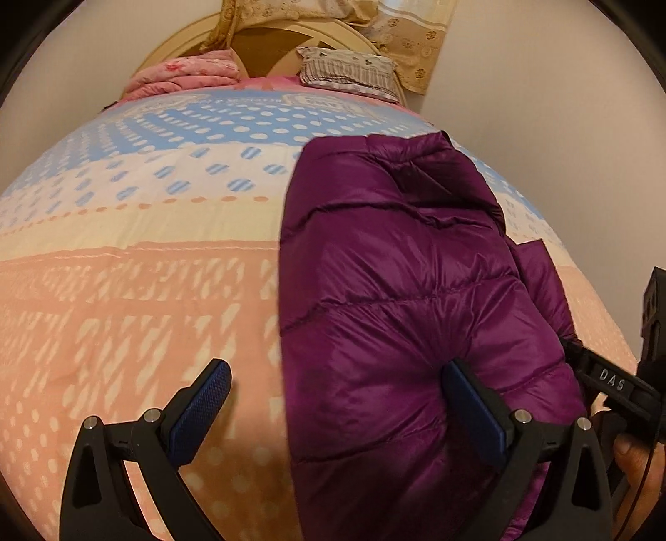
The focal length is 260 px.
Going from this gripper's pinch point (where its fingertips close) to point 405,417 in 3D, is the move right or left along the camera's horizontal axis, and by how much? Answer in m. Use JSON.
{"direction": "right", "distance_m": 0.027}

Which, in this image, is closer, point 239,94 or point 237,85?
point 239,94

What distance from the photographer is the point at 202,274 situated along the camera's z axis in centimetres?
15.6

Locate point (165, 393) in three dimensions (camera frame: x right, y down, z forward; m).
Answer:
(-0.087, 0.055, 0.102)

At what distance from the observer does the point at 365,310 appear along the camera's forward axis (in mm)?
103

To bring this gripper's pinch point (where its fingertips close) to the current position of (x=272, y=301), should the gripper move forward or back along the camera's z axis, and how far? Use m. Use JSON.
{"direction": "forward", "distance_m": 0.024}

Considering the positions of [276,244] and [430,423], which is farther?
[276,244]

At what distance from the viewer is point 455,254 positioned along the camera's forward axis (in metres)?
0.122

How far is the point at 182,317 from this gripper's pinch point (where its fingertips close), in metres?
0.092

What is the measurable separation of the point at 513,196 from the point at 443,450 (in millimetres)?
610

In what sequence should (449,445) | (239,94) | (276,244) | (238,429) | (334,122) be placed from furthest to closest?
(239,94)
(334,122)
(276,244)
(238,429)
(449,445)

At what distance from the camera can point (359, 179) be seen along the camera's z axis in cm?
13.8

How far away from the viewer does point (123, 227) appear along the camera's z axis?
0.548 feet

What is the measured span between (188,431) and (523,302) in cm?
16.0

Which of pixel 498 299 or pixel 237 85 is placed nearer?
pixel 498 299

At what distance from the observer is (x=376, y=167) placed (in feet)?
0.480

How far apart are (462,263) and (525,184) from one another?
162.4 cm

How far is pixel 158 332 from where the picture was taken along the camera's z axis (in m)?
0.122

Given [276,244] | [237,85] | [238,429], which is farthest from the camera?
[237,85]

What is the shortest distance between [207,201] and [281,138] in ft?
0.695

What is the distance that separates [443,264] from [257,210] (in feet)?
0.543

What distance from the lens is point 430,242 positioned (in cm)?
12.4

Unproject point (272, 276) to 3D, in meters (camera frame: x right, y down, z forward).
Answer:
(-0.042, -0.007, 0.168)

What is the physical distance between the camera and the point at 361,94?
1.031 m

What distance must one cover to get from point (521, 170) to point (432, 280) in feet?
5.511

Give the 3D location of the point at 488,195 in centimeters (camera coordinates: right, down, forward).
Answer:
(10.6, -6.3, 14.7)

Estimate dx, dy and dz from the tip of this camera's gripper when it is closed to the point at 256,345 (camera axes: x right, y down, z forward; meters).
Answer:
(-0.043, -0.002, 0.003)
